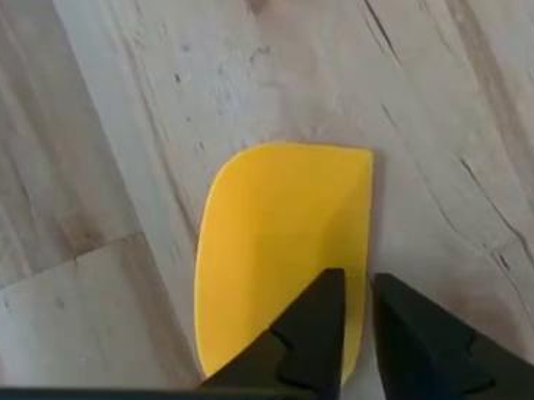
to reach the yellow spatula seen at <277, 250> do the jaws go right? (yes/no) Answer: no
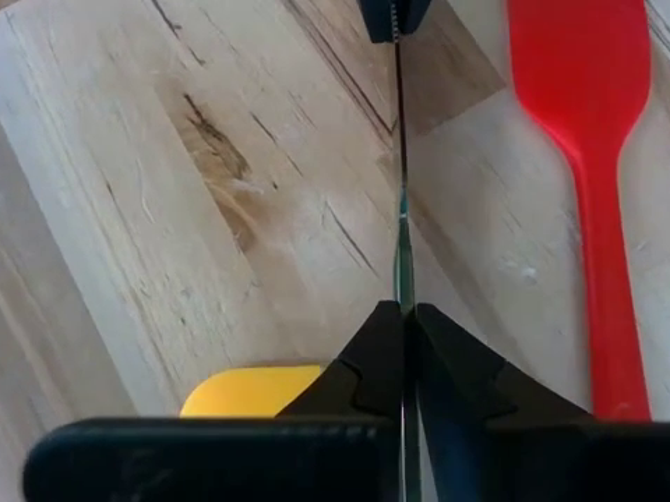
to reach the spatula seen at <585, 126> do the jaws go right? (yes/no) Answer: yes
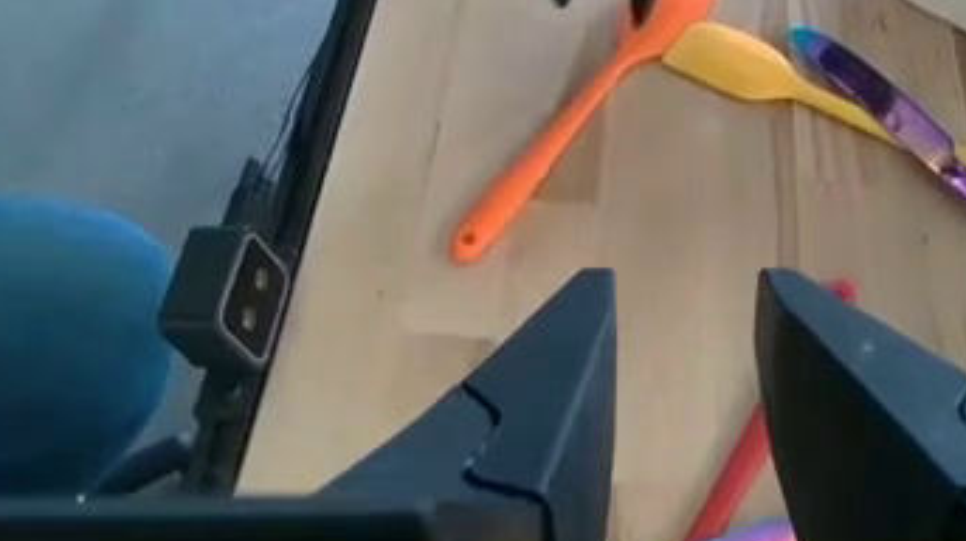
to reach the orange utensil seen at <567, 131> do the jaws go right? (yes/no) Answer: no
